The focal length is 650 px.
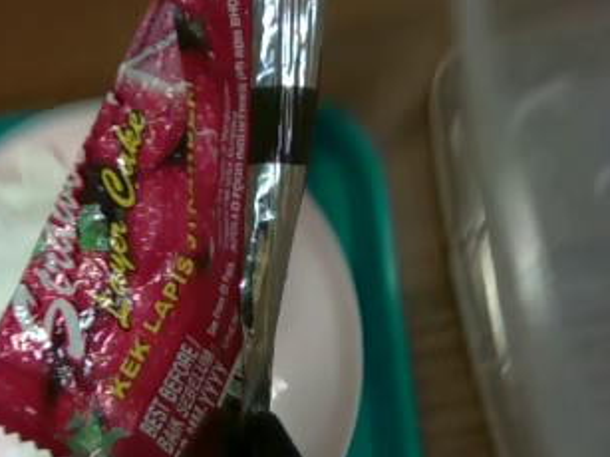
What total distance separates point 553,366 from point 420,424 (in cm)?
5.0

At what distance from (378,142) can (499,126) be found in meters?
0.046

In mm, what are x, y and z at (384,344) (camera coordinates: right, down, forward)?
(28, 42, 240)

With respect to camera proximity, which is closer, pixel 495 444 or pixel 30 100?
pixel 495 444

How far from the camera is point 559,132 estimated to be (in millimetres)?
248

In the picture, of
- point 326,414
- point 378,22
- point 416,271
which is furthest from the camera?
point 378,22

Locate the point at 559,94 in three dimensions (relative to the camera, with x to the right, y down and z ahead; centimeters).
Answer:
(9.4, -5.1, 25.0)

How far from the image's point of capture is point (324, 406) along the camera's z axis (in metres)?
0.230

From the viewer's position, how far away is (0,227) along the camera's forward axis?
0.832ft

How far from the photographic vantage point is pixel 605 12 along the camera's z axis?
0.236m

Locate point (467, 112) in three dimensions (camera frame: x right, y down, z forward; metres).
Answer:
(0.061, -0.045, 0.253)

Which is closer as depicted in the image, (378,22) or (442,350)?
(442,350)

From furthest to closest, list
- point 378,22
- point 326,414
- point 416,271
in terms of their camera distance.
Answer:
point 378,22 > point 416,271 > point 326,414

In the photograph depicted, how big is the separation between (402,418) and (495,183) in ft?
0.302

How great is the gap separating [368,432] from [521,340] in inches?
2.49

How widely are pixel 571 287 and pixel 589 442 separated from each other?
0.053m

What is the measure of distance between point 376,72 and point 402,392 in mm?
127

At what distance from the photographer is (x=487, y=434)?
23.9 cm

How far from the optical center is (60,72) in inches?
11.19

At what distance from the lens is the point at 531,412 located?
23.4 centimetres

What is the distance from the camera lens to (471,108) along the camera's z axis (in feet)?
0.830

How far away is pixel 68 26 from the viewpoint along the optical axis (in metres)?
0.288
